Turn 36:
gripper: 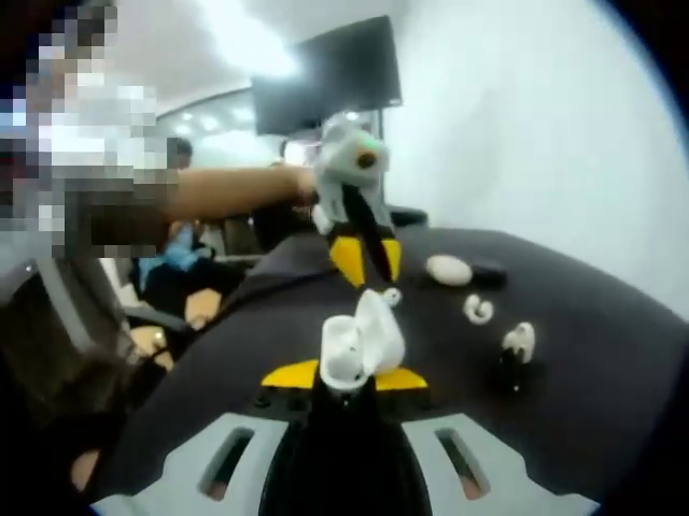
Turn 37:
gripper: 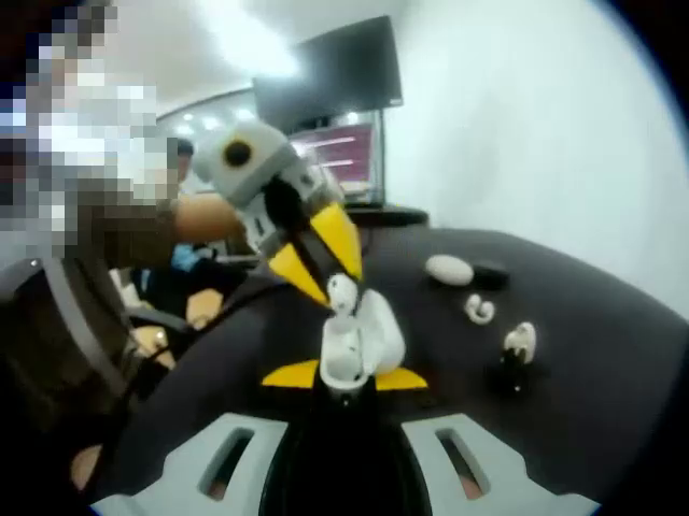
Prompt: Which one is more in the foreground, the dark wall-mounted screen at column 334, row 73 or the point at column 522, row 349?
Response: point at column 522, row 349

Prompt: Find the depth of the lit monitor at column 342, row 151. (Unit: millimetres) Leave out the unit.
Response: 711

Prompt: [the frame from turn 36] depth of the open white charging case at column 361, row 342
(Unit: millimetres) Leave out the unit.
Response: 100

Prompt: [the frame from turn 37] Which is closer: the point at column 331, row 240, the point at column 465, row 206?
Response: point at column 331, row 240

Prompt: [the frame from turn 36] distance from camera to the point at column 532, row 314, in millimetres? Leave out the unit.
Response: 166

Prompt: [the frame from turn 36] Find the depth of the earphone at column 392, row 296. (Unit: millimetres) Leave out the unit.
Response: 208

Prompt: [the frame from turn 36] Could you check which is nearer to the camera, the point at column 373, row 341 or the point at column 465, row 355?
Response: point at column 373, row 341

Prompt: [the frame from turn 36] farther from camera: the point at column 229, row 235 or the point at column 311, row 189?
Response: point at column 229, row 235

